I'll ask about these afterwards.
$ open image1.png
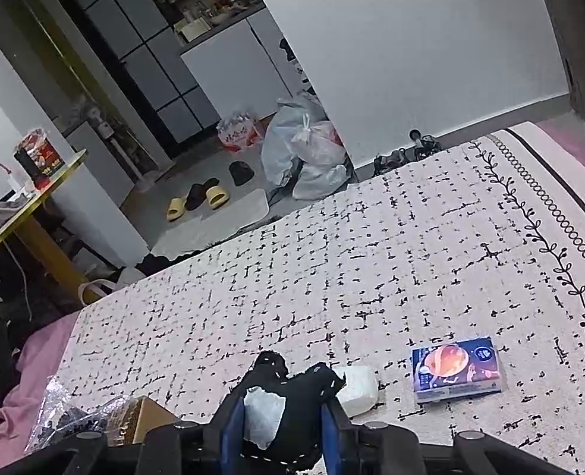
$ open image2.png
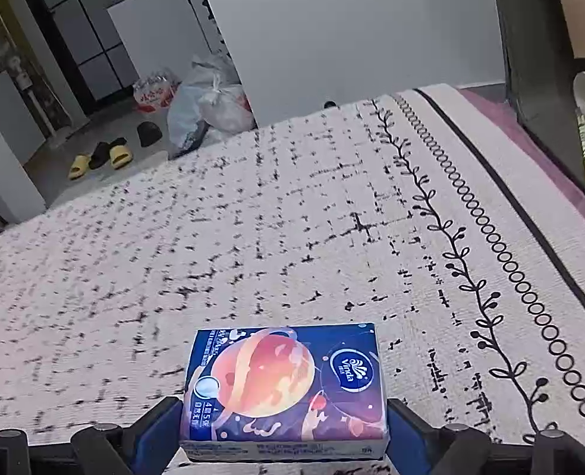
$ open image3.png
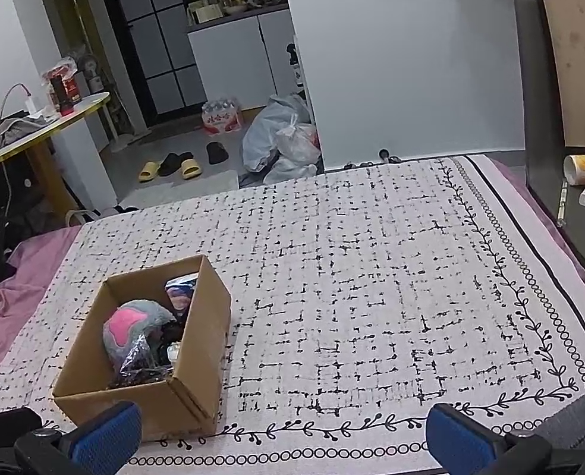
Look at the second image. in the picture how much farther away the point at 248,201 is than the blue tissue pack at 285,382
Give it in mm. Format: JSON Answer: {"value_mm": 303}
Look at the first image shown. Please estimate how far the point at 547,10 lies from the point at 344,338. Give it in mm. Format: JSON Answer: {"value_mm": 1452}
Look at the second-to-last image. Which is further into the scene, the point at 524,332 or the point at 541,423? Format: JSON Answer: {"value": "point at 524,332"}
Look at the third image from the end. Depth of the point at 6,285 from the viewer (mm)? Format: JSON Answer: {"value_mm": 1437}
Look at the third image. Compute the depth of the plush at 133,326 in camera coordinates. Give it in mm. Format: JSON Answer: {"value_mm": 472}
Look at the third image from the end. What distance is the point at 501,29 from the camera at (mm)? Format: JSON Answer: {"value_mm": 1280}
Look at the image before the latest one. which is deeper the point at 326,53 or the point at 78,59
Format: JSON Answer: {"value": "point at 78,59"}
